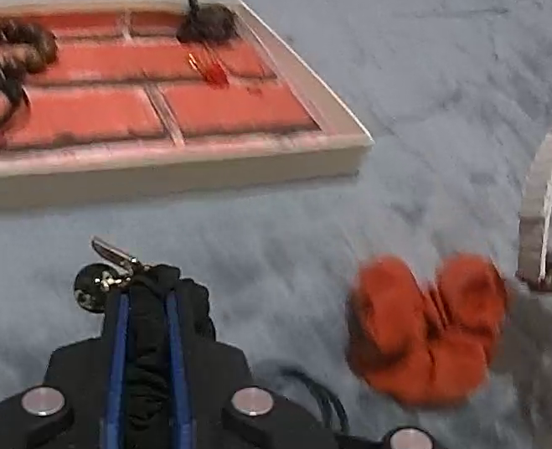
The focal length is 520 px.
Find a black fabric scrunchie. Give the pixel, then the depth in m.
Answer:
[152,398], 0.106 m

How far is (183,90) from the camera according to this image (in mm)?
397

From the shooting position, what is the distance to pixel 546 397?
0.931 ft

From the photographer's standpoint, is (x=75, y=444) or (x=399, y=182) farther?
(x=399, y=182)

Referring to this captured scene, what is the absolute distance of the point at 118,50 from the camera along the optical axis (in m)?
0.420

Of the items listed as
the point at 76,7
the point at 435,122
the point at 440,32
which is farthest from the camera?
the point at 440,32

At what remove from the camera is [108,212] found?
0.282m

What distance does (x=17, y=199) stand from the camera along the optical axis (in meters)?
0.254

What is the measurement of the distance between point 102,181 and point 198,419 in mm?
220

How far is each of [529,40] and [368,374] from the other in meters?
0.549

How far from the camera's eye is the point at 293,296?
28.0 centimetres

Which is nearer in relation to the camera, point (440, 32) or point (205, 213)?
point (205, 213)

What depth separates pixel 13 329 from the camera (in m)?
0.213

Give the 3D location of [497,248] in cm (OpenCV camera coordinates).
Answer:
(16.8, 2.1, 36.3)

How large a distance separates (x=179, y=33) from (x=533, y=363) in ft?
1.340

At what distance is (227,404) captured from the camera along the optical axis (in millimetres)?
77

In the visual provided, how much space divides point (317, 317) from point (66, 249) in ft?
0.452

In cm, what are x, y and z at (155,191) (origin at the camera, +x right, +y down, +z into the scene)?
(-7.0, -1.9, 29.5)
